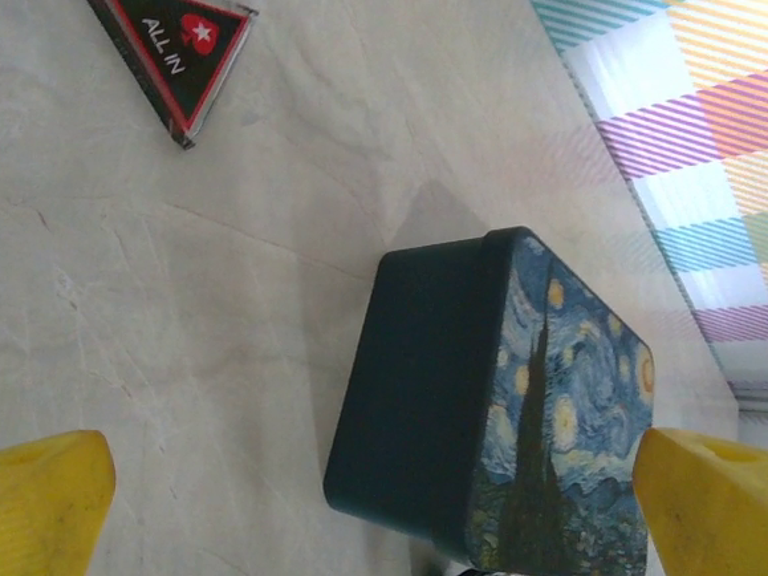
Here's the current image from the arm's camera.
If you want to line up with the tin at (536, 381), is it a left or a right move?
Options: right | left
right
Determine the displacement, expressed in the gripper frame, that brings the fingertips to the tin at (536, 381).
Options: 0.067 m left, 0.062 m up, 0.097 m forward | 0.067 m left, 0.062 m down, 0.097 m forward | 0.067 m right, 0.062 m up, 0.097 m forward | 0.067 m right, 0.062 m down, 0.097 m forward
0.067 m right, 0.062 m down, 0.097 m forward
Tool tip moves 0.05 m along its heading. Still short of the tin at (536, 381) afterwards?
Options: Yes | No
Yes
